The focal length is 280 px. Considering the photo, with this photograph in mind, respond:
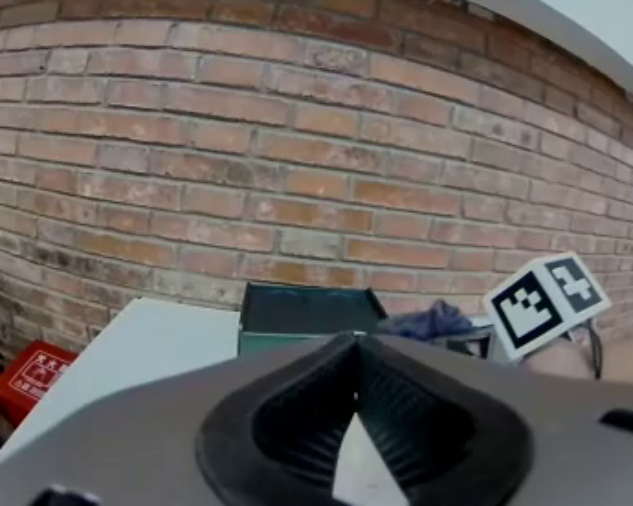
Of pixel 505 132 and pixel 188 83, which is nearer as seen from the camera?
pixel 188 83

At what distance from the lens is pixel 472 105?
0.449m

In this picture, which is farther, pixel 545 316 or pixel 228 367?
pixel 545 316

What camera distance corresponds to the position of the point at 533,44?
39.4cm

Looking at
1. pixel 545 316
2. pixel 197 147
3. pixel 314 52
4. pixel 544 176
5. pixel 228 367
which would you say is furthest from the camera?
pixel 544 176

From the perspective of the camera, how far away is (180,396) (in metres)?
0.072

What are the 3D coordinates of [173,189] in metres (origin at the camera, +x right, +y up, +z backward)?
(-0.270, 0.110, -0.490)

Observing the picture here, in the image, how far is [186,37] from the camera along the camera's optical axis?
0.392 m

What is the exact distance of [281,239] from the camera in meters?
0.530

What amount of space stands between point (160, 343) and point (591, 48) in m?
1.030

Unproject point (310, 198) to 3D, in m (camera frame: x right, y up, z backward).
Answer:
(-0.011, 0.099, -0.506)

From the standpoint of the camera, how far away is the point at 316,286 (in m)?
0.568

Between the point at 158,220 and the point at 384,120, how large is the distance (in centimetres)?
47.1

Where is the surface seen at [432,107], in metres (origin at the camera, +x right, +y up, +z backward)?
(0.219, 0.277, -0.450)

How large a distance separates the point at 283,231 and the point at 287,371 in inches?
17.63

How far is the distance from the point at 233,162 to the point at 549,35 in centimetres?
70.4

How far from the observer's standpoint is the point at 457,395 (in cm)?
6.7

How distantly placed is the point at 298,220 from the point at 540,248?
60.5cm

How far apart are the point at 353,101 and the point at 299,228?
256 mm

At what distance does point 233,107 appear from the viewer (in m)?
0.442

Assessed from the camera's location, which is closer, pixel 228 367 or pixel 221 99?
pixel 228 367

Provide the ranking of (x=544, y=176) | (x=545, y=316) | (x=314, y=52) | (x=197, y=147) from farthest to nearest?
1. (x=544, y=176)
2. (x=197, y=147)
3. (x=314, y=52)
4. (x=545, y=316)

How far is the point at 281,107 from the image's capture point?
445mm
